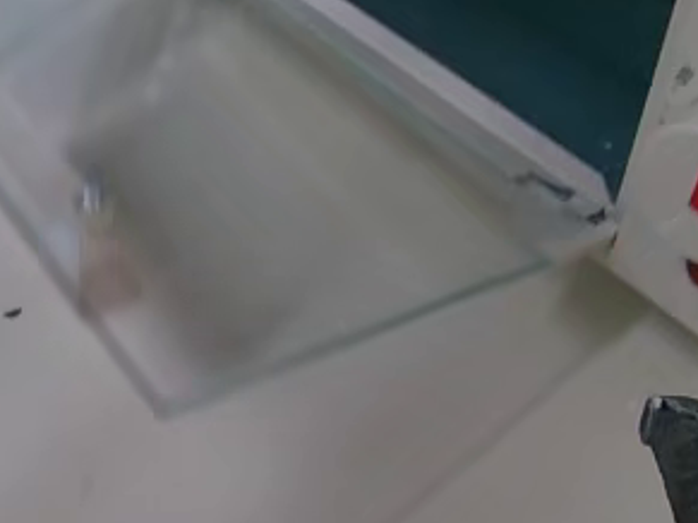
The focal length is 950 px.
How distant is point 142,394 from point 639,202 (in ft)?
0.479

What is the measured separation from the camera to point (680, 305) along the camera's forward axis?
264 mm

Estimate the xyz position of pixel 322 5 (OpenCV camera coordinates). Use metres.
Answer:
(-0.011, -0.091, 0.354)

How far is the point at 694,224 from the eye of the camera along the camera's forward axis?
0.796 ft

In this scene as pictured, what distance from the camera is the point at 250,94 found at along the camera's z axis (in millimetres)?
376

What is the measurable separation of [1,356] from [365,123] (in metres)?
0.158

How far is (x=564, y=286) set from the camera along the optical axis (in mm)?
303

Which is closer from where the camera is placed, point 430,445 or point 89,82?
point 430,445

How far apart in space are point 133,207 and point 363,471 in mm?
134

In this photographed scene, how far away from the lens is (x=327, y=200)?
335 mm

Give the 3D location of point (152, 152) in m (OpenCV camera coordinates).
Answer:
(-0.074, -0.041, 0.355)

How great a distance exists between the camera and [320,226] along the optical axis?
0.327m

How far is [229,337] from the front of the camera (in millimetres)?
295

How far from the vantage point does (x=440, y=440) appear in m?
0.269

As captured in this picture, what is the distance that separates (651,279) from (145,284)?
0.500 feet

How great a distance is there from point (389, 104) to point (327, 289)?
0.234 ft

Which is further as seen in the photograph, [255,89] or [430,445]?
[255,89]

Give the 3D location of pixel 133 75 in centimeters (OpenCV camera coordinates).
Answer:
(-8.8, -7.6, 38.6)

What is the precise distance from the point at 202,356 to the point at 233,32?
168 mm

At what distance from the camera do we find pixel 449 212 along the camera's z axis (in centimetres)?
32.8
